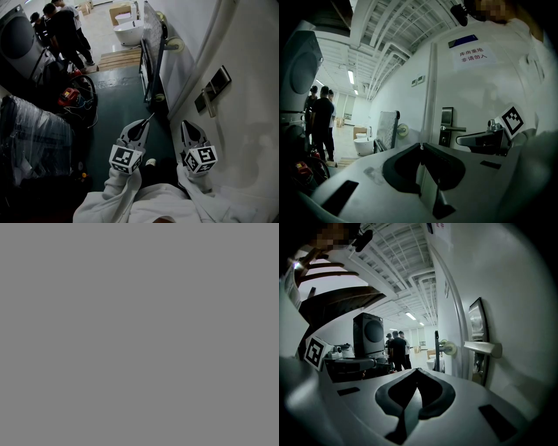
**Depth of pixel (444, 78) from the viewer (m)? Just the number.**
0.45

**What's the camera's distance to pixel (364, 78) (m)? Just the number.**
2.28

**Between pixel (395, 62) and pixel (362, 110), which is further from where the shot was taken?**
pixel (362, 110)

**which is deeper pixel (474, 83) or pixel (393, 85)**
pixel (393, 85)

